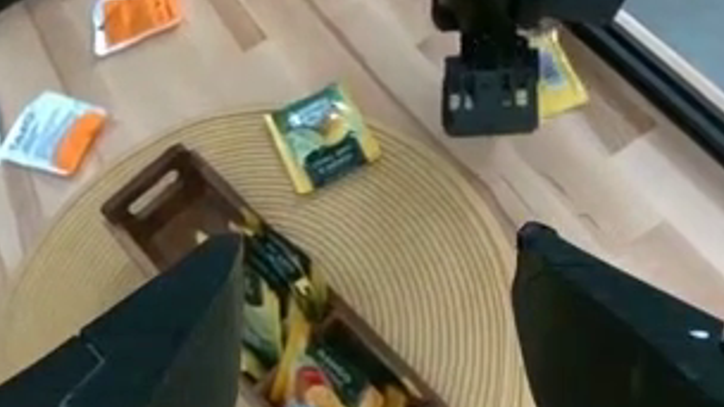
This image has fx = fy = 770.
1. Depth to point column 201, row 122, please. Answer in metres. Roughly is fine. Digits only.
0.60
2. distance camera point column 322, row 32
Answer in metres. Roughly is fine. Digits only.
0.62
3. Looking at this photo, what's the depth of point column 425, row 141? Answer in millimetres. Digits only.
557
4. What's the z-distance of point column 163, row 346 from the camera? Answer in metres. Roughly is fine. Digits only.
0.07
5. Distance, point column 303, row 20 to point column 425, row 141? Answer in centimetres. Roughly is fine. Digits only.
16
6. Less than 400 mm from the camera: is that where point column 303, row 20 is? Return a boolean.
False
